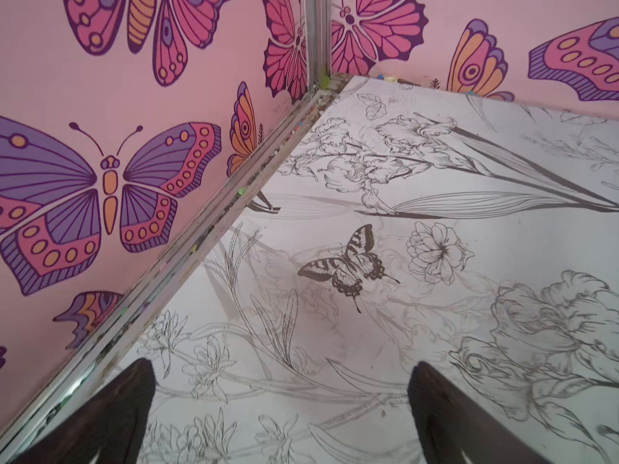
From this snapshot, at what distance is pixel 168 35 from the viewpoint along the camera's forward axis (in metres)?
0.24

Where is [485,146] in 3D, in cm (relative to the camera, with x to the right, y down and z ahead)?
(21.0, -9.7, 33.8)

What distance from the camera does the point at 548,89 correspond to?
375mm

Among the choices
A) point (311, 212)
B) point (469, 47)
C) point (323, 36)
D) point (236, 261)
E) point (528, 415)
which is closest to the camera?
point (528, 415)

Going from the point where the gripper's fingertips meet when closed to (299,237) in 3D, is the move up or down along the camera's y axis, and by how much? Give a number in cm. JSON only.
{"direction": "up", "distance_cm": 4.4}

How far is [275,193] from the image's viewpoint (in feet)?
1.05

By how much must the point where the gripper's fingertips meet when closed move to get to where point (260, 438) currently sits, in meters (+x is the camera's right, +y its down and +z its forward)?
(-0.027, 0.094, 0.096)

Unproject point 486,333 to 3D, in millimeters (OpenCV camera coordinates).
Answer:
(139, 75, 225)

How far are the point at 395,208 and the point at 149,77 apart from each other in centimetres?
28.5

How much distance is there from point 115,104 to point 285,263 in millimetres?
215

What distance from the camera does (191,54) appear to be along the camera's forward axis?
0.894 feet

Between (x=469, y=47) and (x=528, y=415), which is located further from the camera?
(x=469, y=47)

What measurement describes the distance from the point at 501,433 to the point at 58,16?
12.53 inches

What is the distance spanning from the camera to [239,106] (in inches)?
14.43

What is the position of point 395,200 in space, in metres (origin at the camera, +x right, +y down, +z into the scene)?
(0.093, -0.033, 0.303)

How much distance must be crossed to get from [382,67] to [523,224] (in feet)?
1.04

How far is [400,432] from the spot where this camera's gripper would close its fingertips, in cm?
14.6

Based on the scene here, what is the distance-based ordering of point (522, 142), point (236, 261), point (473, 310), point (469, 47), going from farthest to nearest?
1. point (469, 47)
2. point (522, 142)
3. point (236, 261)
4. point (473, 310)

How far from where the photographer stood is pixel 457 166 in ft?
1.06

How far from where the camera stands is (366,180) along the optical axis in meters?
0.32

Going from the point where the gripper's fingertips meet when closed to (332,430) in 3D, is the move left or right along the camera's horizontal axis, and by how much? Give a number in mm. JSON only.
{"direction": "right", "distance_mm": 26}

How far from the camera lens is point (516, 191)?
29.8 centimetres

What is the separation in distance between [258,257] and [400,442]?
18.2 cm

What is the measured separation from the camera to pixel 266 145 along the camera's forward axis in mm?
426

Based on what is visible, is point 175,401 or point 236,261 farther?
point 236,261

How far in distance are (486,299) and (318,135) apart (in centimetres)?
26.5
